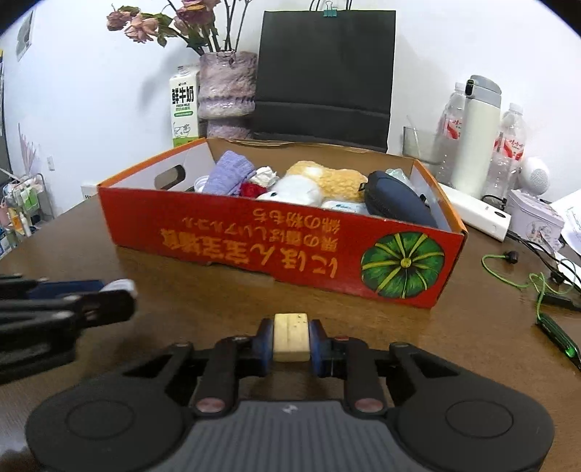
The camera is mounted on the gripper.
How far is the small cream block at [291, 338] from where the picture was taken?
A: 20 cm B: 12 cm
B

Which object, the point at [170, 288] or the point at [163, 165], has more distance to the camera?
A: the point at [170, 288] B: the point at [163, 165]
B

How far does the camera sit from the desk at [203, 309]?
A: 19 cm B: 11 cm
A

